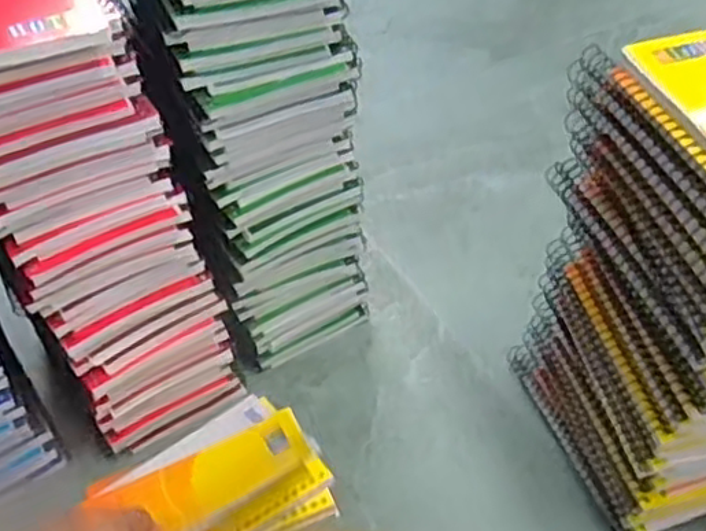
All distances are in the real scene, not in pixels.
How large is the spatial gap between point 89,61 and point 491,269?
354 millimetres

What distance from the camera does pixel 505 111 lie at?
0.789 metres

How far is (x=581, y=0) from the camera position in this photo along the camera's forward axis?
94.4 centimetres

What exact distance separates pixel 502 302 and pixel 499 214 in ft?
0.341

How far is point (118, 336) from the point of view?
0.487 metres

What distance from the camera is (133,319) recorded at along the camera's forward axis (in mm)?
489

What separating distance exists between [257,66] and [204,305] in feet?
0.511

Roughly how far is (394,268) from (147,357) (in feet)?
0.706

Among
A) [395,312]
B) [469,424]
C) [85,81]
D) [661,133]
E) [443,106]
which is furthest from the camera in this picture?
[443,106]

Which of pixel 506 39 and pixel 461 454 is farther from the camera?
pixel 506 39

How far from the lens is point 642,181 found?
0.358 m

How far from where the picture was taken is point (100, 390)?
0.497 meters

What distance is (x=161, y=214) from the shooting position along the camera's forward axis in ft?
1.489

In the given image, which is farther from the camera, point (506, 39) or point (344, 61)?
point (506, 39)

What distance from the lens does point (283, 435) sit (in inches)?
19.73

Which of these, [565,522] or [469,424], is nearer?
[565,522]

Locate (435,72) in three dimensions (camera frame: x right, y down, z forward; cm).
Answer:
(8.7, -20.2, 84.2)

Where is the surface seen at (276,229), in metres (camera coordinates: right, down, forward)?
(-0.046, -0.022, 0.509)

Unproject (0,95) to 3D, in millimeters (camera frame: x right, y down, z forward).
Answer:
(-155, -76, 378)

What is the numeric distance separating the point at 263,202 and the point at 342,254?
87 millimetres

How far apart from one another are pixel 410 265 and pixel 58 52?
339 mm

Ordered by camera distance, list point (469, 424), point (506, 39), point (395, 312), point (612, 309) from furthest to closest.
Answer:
point (506, 39), point (395, 312), point (469, 424), point (612, 309)

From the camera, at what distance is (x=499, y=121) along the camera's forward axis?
779 millimetres
